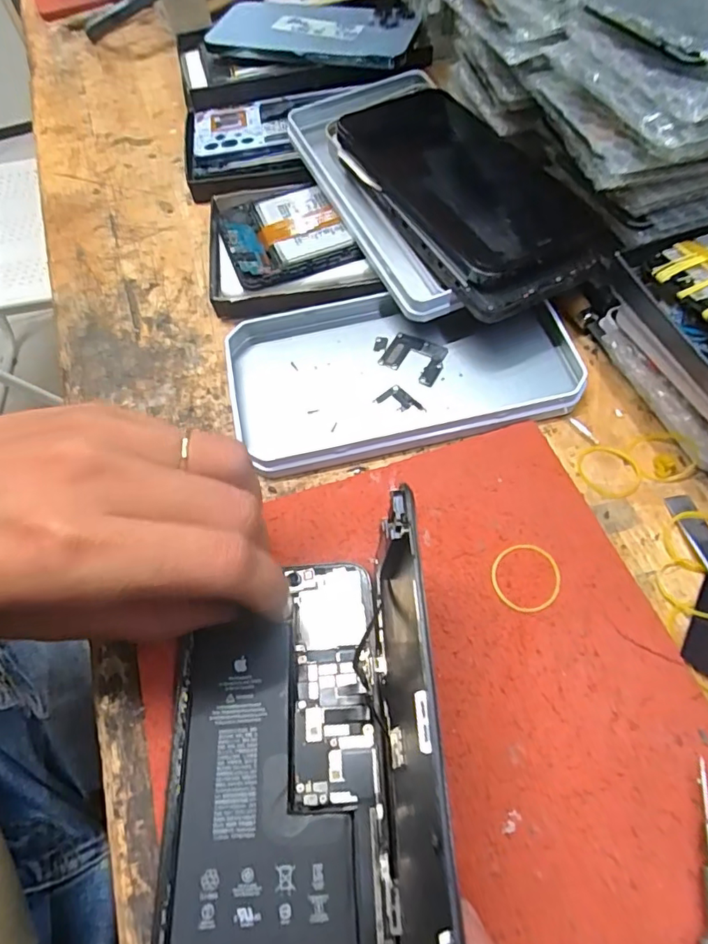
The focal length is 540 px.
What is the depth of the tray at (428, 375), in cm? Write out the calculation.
Opposite edges: (230, 407), (567, 332)
Physical span ≈ 18.3 cm
Apparent span = sqrt((567 - 230)^2 + (407 - 332)^2) = 345 px
Depth = focal length * physical span / apparent span = 540 * 18.3 / 345 = 28.6 cm
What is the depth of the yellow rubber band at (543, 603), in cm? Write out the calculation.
Opposite edges: (490, 577), (561, 577)
Physical span ≈ 3.0 cm
Apparent span = 561 - 490 = 71 px
Depth = focal length * physical span / apparent span = 540 * 3.0 / 71 = 22.8 cm
